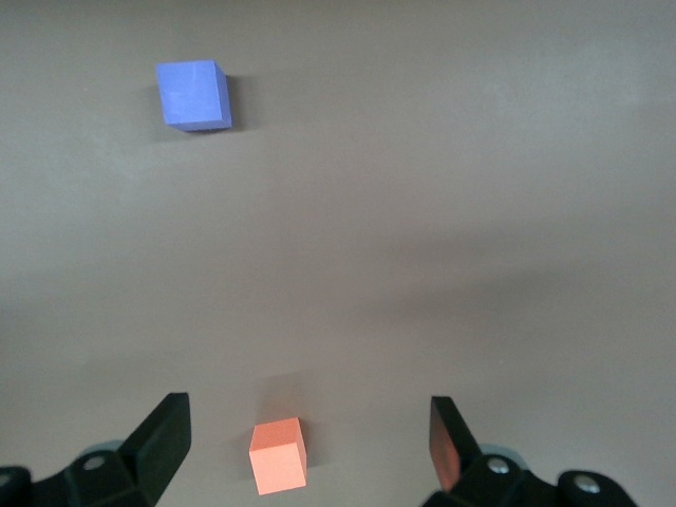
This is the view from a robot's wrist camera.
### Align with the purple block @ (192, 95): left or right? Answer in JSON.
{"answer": "left"}

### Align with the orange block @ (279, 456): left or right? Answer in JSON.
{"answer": "left"}

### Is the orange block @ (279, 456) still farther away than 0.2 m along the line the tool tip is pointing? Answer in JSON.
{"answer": true}

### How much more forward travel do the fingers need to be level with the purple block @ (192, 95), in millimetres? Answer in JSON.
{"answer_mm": 284}

